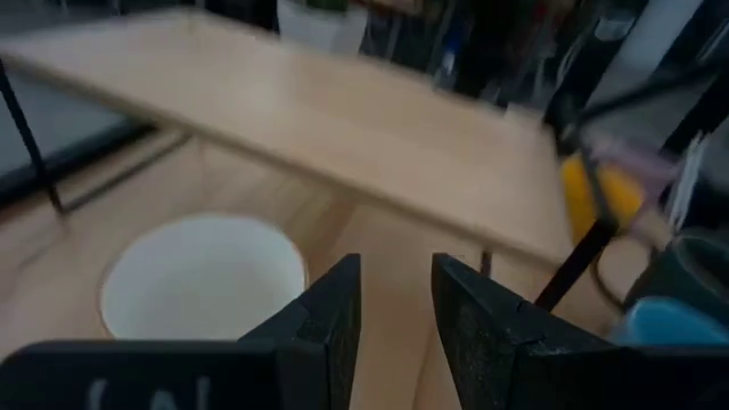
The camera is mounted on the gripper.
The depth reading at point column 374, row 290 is 0.35 m.
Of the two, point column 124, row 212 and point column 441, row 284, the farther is point column 124, row 212.
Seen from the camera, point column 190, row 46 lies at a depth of 0.34 m.
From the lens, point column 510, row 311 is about 0.07 m away.
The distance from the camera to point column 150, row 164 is 0.41 m.
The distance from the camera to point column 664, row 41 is 3.17 m.
